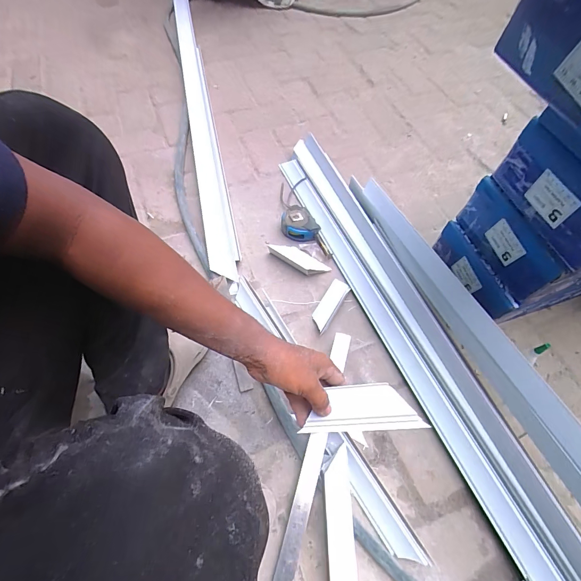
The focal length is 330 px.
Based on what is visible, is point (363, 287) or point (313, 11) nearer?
point (363, 287)

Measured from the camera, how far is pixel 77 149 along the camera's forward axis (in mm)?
387

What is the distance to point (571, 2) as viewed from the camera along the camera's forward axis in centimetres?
27.3

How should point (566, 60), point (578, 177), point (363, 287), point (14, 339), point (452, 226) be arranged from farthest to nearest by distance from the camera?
point (363, 287), point (452, 226), point (578, 177), point (14, 339), point (566, 60)

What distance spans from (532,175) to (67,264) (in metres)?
0.659

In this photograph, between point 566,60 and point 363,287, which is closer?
point 566,60

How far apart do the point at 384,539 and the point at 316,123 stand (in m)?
1.078

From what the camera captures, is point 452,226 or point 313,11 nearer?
point 452,226

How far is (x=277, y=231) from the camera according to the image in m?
0.835

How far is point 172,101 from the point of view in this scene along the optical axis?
1.069 meters

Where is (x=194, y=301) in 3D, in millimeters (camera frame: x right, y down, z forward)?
(-105, 13, 360)

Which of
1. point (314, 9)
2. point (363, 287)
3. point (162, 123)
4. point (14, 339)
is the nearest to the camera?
point (14, 339)

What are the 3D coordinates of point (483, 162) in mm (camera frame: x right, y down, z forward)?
(594, -394, 1012)

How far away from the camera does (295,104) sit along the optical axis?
110.9cm

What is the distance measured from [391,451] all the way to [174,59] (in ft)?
4.757

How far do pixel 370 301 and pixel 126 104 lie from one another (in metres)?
1.025

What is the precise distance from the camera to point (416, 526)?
551mm

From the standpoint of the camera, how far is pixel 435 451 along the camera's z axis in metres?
0.613

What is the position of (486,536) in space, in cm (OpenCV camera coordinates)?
(33.5, 42.1, 56.2)

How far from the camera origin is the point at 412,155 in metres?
1.012

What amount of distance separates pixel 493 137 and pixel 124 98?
122.2cm

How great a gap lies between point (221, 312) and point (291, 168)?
0.655m

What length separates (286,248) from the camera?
2.627 feet
